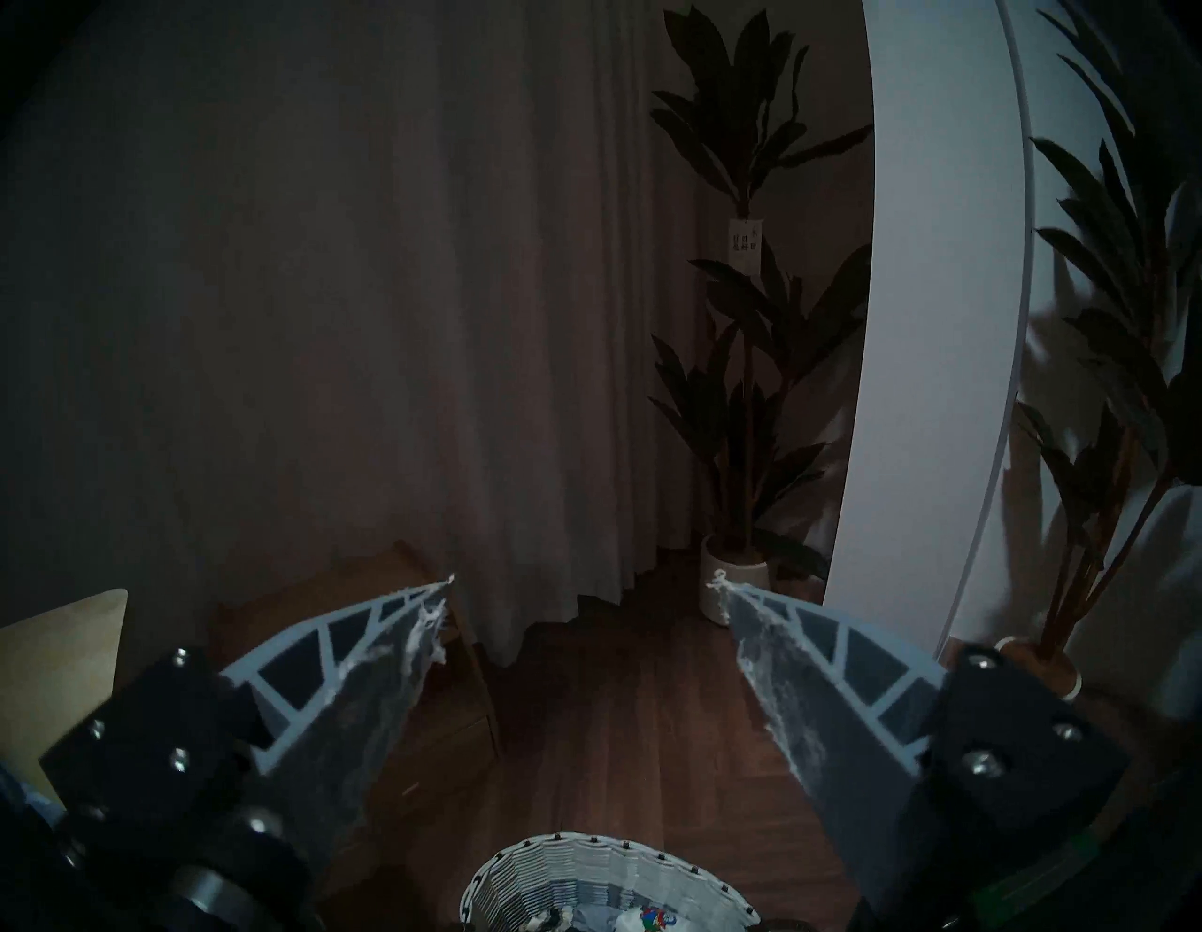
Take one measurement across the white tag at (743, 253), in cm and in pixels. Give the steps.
Real size ~ 11.9 cm
Edges: (743, 272), (745, 220)
Size in the image = sqrt((745 - 743)**2 + (272 - 220)**2) = 52 px
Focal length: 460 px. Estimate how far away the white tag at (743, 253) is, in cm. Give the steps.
Distance from the camera = focal length * real size / size in the image = 460 * 11.9 / 52 = 105.3 cm
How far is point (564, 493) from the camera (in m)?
1.209
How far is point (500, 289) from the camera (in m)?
0.976
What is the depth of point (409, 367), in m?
0.908
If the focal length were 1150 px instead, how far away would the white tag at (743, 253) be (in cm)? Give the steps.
Distance from the camera = focal length * real size / size in the image = 1150 * 11.9 / 52 = 263.2 cm
